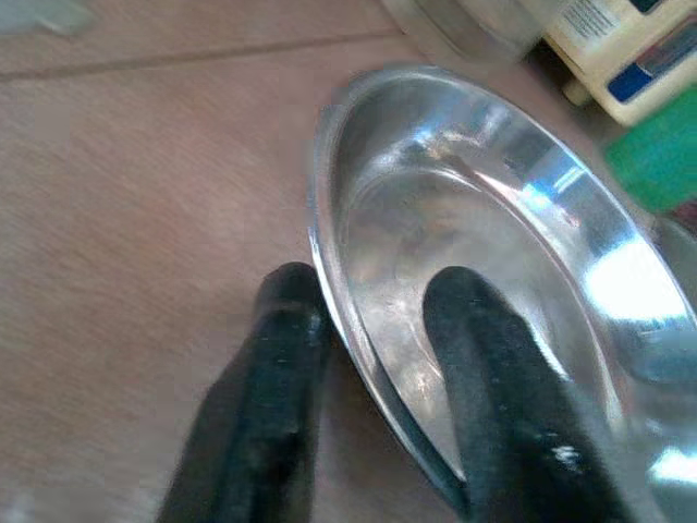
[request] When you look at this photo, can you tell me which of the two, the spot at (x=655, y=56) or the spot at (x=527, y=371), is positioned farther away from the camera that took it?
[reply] The spot at (x=655, y=56).
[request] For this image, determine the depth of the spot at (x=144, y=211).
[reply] 4.3 in.
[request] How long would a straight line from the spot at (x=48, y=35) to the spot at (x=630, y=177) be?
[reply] 12.5 in.
